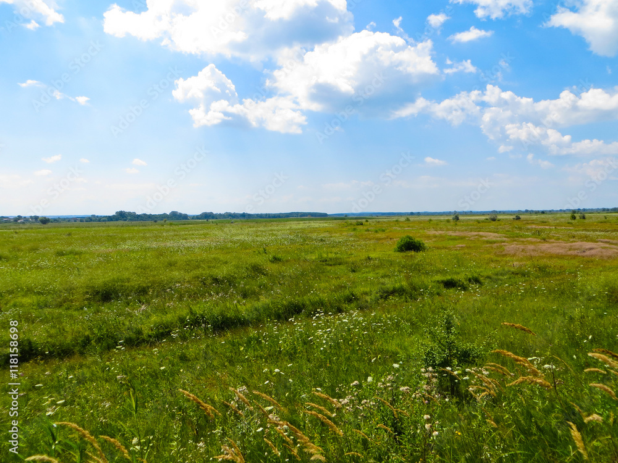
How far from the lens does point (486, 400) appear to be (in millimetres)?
3742

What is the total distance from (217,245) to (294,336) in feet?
99.8

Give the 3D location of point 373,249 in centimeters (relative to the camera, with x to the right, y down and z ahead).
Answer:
(745, 210, 3219)

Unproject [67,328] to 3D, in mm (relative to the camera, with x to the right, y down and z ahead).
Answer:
(-9475, 3788, 10930)

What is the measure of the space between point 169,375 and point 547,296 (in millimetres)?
14753

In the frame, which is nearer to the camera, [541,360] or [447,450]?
[447,450]

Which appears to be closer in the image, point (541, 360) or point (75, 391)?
point (541, 360)

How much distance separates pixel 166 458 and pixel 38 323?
488 inches

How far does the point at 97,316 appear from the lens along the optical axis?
12.3 meters

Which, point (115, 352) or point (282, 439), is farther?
point (115, 352)

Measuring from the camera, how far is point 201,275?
18547 millimetres

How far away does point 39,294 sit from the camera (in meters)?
15.2

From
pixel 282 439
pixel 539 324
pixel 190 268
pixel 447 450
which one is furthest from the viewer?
pixel 190 268

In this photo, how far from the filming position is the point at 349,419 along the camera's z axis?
11.1 feet

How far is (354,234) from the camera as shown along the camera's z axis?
178ft

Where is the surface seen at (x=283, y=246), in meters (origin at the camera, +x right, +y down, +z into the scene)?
(-3.22, 1.95, 35.88)

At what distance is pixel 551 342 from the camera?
6770 mm

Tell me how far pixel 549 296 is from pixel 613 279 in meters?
3.49

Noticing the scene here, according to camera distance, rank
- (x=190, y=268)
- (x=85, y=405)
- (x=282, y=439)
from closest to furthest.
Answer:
1. (x=282, y=439)
2. (x=85, y=405)
3. (x=190, y=268)

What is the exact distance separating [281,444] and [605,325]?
958cm

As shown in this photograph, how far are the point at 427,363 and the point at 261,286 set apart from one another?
40.4 feet

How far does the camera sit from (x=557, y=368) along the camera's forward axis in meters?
4.98

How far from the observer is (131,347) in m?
10.1
